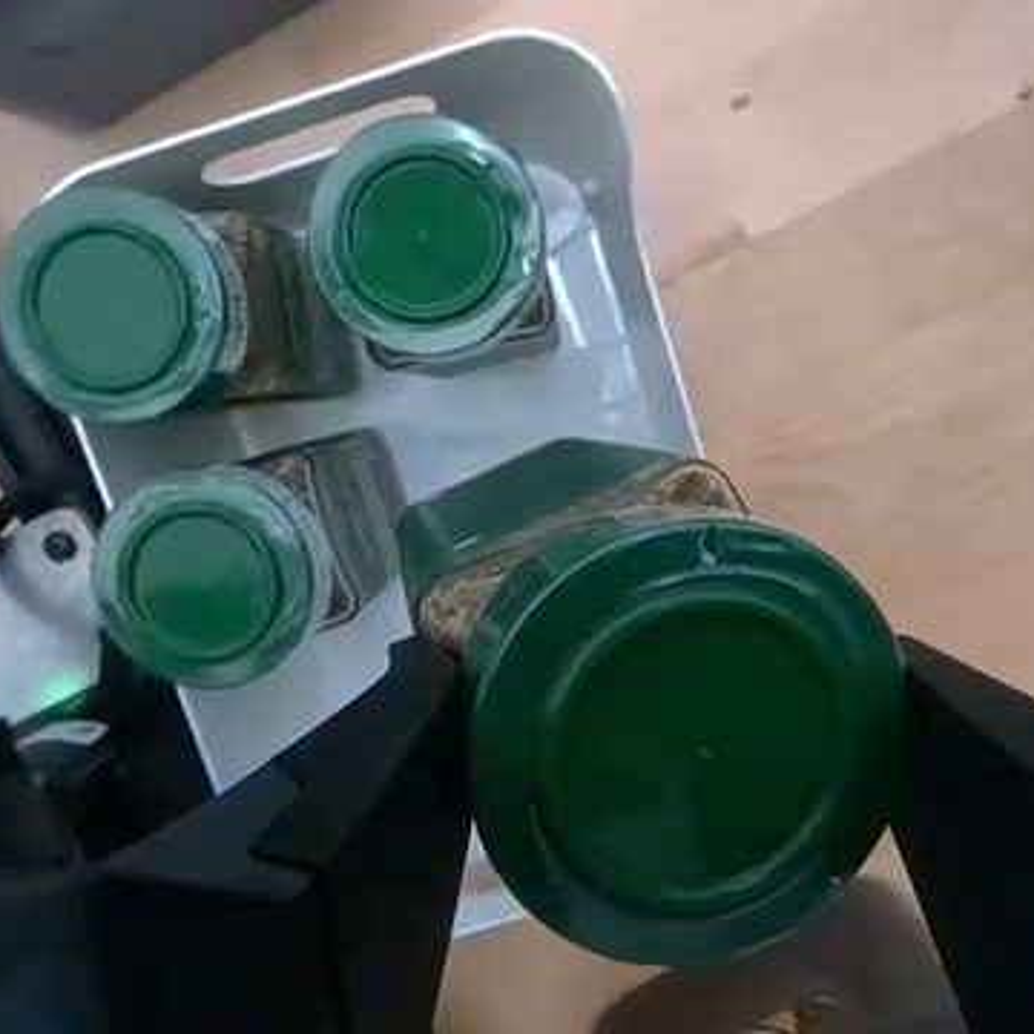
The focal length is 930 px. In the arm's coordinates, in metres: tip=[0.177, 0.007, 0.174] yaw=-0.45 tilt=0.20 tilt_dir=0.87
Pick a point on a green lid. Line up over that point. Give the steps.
Green lid: pixel (687, 730)
Spot straight below the gripper: (662, 689)
Error right in the image ≈ 0.000 m
Error up in the image ≈ 0.003 m
Image right, in the arm's axes = (cos(yaw), sin(yaw)) = (cos(-0.45), sin(-0.45)) = (0.900, -0.435)
Image up, in the arm's axes = (-sin(yaw), cos(yaw)) = (0.435, 0.900)
Move = error right × image right + error up × image up = 0.000 × (0.900, -0.435) + 0.003 × (0.435, 0.900) = (0.001, 0.003) m
Goal = tip + move = (0.177, 0.007) + (0.001, 0.003) = (0.178, 0.010) m
Length of the move = √(0.001² + 0.003²) = 0.003 m
Lined up before moving (within 0.02 m)? 0.003 < 0.02, so yes
